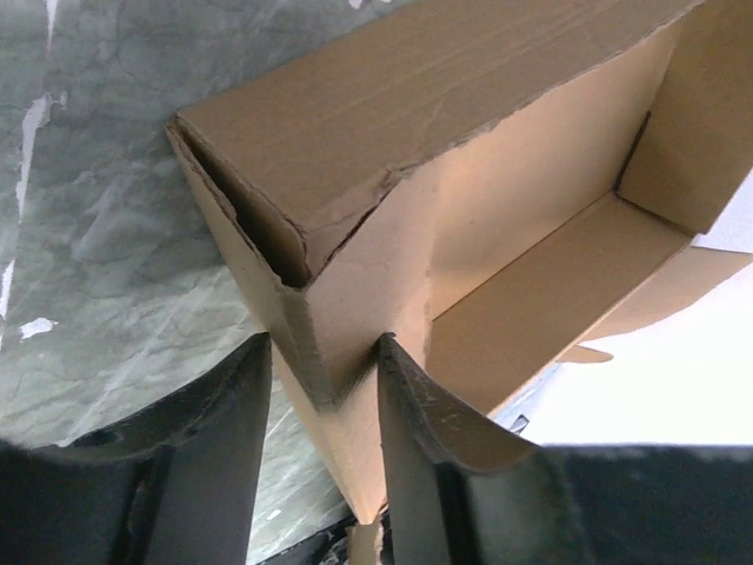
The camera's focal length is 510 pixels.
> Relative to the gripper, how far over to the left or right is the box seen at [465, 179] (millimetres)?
right: 52
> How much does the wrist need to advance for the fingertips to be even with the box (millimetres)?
76
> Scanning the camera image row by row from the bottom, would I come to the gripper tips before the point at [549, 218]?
yes
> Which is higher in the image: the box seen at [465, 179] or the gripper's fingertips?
the box seen at [465, 179]
